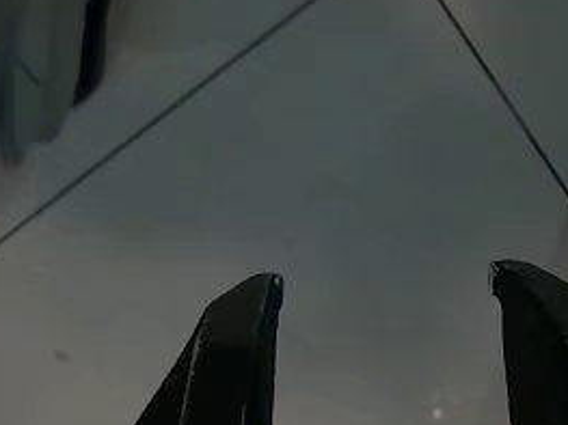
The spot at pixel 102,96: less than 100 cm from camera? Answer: Yes.
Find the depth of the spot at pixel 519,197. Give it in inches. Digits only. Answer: 28.1
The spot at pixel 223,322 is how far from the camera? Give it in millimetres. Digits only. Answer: 100
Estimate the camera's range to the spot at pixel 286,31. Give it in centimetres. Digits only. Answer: 63.9
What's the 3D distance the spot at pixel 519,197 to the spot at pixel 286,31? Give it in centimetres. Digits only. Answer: 24.0
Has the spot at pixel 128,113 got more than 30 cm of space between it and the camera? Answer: Yes.
